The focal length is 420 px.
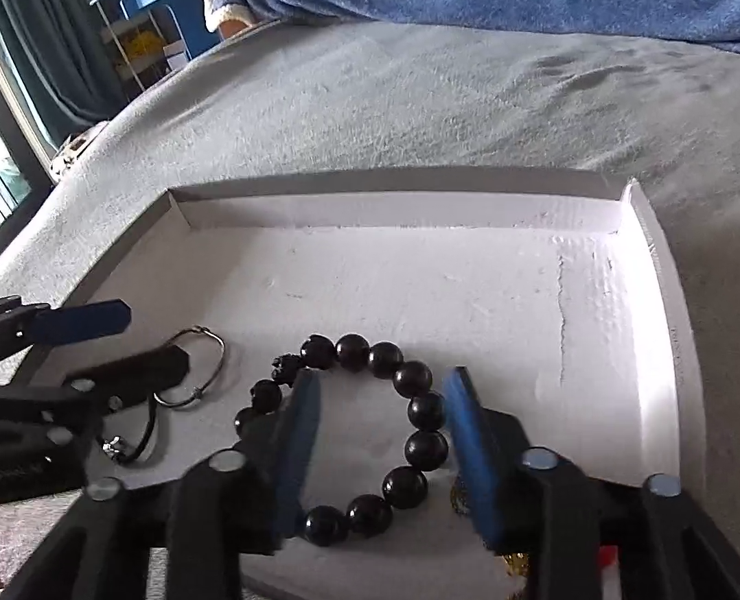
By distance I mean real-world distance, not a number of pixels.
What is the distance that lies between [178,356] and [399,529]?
4.10 inches

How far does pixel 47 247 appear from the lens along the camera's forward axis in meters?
0.336

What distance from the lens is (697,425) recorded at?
90mm

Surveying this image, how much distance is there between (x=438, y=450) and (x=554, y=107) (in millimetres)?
284

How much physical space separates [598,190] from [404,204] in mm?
99

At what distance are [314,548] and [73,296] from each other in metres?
0.196

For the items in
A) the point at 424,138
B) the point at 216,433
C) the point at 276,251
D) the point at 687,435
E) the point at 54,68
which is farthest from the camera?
the point at 54,68

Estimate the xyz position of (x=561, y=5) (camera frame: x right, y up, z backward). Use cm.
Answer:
(29.5, 45.1, -48.5)

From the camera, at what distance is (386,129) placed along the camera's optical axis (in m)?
0.315

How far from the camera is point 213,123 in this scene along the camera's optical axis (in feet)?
1.423

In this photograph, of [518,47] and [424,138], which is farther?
[518,47]

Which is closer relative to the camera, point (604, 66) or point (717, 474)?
point (717, 474)

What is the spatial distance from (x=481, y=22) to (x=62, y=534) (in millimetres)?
743

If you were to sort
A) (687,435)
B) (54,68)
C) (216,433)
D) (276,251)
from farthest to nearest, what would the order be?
(54,68)
(276,251)
(216,433)
(687,435)

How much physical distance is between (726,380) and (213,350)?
23.4 centimetres

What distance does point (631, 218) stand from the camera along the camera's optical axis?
0.160 m

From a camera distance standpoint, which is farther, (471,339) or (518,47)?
(518,47)

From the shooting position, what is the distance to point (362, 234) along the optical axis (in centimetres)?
23.1

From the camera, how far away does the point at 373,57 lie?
0.478 metres

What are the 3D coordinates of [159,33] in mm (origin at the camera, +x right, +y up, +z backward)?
(-1050, 1294, -1581)

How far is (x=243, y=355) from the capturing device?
7.62 inches

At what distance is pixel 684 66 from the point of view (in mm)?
322

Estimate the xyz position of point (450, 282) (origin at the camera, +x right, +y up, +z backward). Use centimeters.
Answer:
(3.7, 0.8, -19.3)
